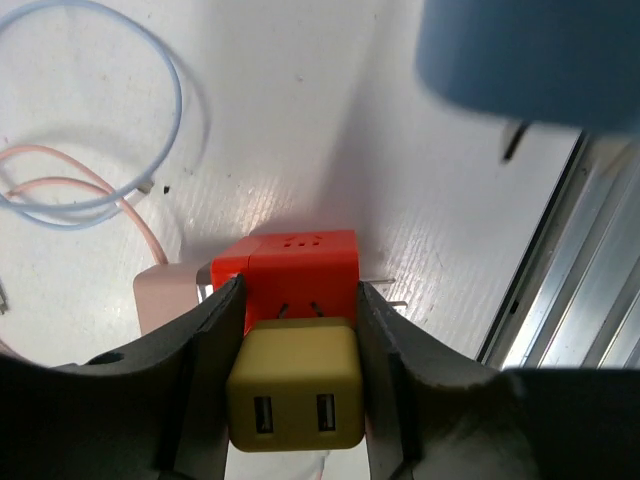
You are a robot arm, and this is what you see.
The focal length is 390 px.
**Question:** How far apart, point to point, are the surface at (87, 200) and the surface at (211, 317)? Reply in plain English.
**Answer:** The distance from the surface at (87, 200) to the surface at (211, 317) is 6.1 inches.

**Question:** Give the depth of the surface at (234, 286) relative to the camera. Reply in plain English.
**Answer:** Looking through the camera, the surface at (234, 286) is about 5.2 inches away.

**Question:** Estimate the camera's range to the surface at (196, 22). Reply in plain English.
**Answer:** The surface at (196, 22) appears at a camera distance of 7.5 inches.

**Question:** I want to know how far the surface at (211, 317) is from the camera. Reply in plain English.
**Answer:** The camera's distance to the surface at (211, 317) comes out to 4.1 inches.

